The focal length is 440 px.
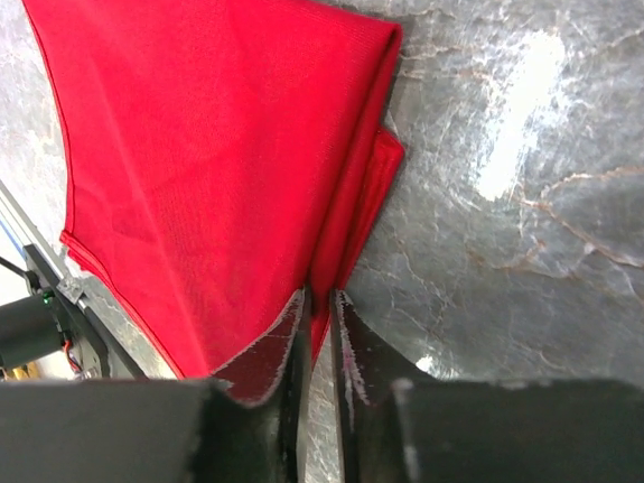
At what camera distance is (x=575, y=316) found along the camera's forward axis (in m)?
0.098

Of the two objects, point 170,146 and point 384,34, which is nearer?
point 384,34

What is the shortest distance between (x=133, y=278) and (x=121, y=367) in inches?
4.76

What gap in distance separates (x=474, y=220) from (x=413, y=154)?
0.93 inches

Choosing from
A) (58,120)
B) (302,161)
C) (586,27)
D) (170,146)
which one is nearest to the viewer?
(586,27)

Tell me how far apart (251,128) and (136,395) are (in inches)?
5.19

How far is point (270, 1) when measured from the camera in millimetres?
129

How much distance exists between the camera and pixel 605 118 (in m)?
0.083

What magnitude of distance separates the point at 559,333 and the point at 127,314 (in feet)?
0.994

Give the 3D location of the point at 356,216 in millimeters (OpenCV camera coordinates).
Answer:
(11, -8, 135)

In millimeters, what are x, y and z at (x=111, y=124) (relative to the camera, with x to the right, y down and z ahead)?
(-117, -65, 244)

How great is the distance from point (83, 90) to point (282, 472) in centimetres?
26.3

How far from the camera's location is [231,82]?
0.510 feet

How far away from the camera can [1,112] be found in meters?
0.426

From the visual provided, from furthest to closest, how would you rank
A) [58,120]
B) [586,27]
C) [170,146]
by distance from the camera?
[58,120], [170,146], [586,27]

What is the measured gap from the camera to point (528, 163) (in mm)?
96

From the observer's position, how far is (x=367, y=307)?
0.145 metres

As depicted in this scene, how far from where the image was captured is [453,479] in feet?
0.101

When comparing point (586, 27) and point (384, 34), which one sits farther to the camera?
point (384, 34)

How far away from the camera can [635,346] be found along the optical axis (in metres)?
0.091

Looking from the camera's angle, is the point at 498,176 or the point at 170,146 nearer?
the point at 498,176

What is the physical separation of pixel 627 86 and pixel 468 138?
3.3 centimetres

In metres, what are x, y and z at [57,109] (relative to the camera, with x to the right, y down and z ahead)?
(-0.176, -0.088, 0.291)
